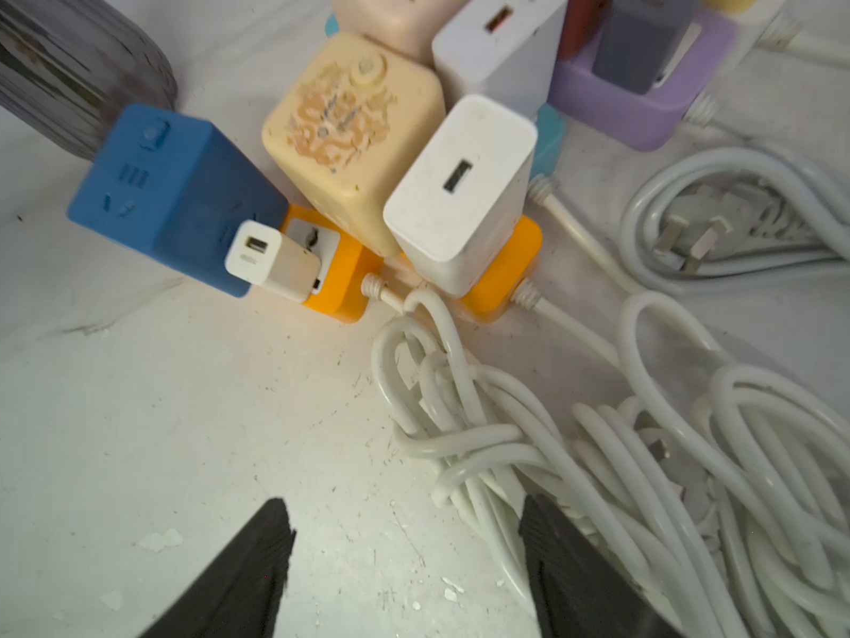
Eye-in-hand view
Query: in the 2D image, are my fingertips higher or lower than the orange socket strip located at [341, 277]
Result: lower
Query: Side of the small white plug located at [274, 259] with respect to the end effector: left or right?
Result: left
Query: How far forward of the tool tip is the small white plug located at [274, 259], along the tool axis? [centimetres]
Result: 8.8 cm
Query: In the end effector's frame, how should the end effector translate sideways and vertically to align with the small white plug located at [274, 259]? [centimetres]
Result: 5.8 cm left, then 3.7 cm up
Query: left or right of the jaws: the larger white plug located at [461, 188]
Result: right
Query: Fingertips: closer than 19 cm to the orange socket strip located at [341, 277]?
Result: yes
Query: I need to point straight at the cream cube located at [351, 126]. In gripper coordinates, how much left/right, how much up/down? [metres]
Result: 0.020 m left, then 0.087 m up
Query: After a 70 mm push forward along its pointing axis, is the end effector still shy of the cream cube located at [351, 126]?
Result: yes
